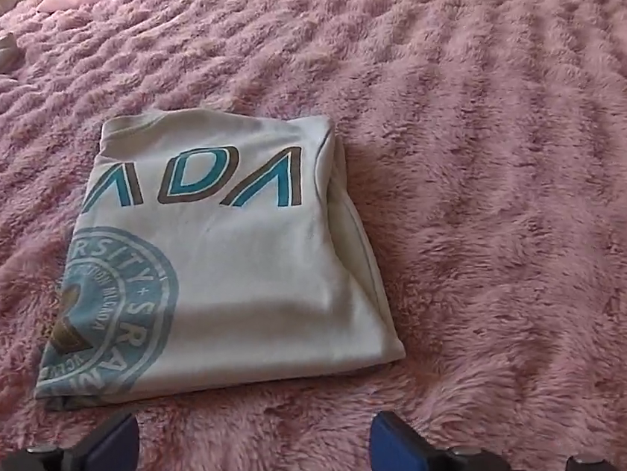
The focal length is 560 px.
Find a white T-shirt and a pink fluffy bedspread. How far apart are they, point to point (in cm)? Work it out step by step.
White T-shirt: pixel (220, 260), depth ≈ 42.6 cm
Pink fluffy bedspread: pixel (601, 196), depth ≈ 43.8 cm
Difference in the image plane ≈ 35.4 cm
Depth difference = 43.8 − 42.6 = 1.2 cm
Straight-line distance = √(difference in the image plane² + depth difference²) = √(35.4² + 1.2²) = 35.4 cm
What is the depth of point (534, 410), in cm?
31.2
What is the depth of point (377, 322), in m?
0.360
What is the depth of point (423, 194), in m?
0.472
